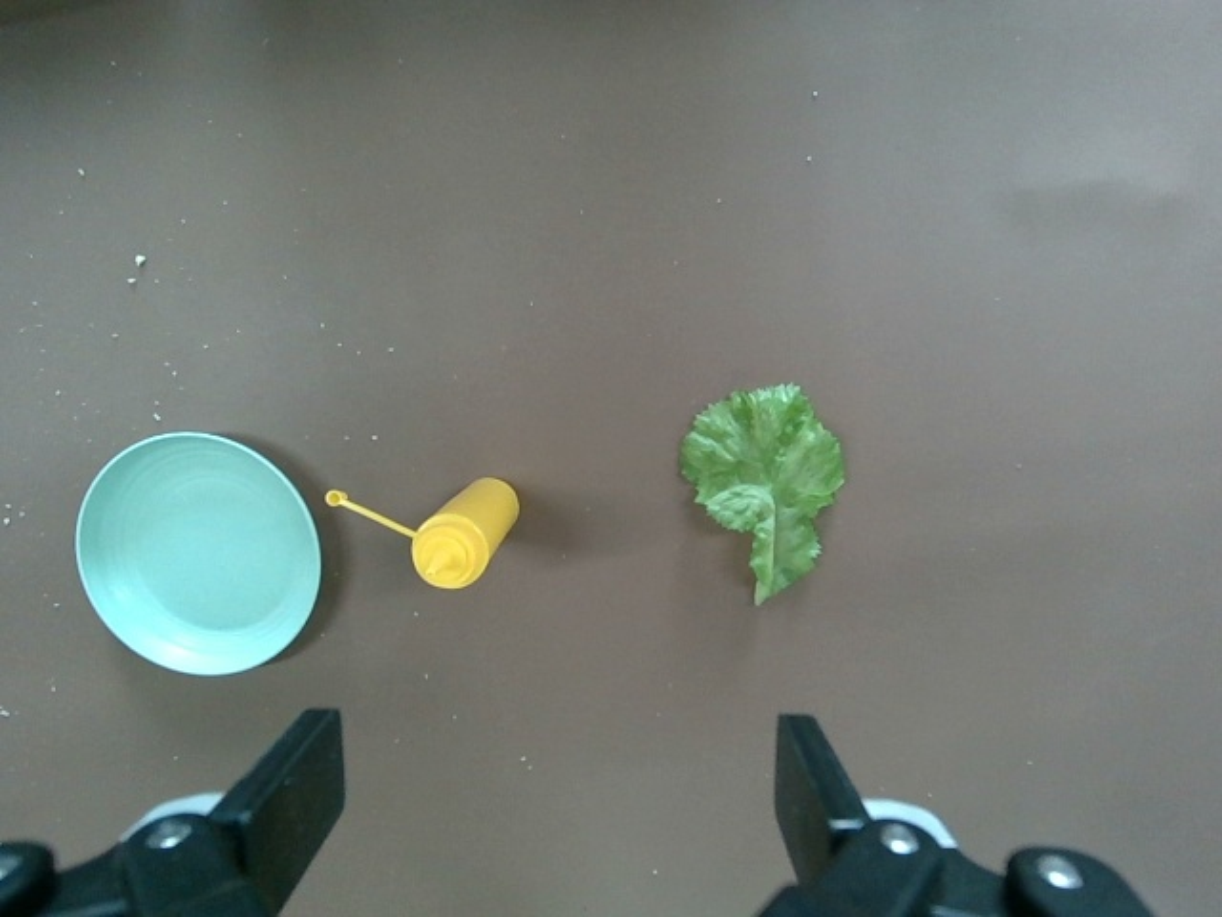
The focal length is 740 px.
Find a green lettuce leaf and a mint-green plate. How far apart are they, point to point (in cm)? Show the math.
Green lettuce leaf: at (760, 459), depth ~ 56.9 cm
Mint-green plate: at (197, 539), depth ~ 59.9 cm
Offset across the image ~ 45.7 cm
Depth offset = 59.9 - 56.9 = 3.0 cm
Total distance = sqrt(offset across the image**2 + depth offset**2) = sqrt(45.7**2 + 3.0**2) = 45.8 cm
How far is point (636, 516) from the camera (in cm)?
58.9
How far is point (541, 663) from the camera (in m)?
0.609
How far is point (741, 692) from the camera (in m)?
0.606
